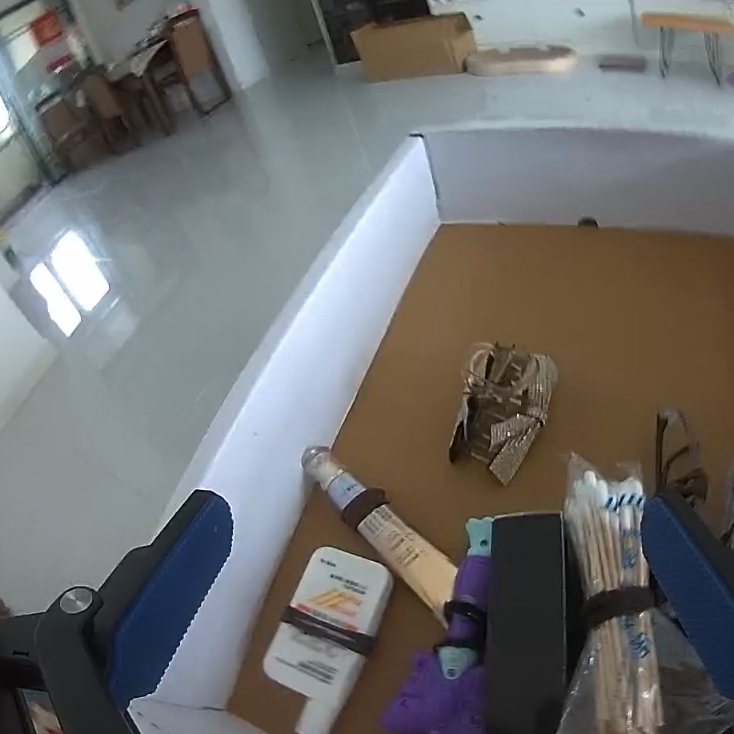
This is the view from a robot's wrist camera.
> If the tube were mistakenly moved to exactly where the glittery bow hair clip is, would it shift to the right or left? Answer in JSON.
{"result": "right"}
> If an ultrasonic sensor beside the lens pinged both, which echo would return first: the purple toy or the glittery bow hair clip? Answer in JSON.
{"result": "the purple toy"}
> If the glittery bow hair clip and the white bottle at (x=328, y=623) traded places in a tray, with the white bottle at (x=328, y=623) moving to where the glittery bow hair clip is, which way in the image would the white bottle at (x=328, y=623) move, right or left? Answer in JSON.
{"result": "right"}
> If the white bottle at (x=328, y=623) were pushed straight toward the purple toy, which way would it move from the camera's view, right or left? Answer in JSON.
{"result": "right"}
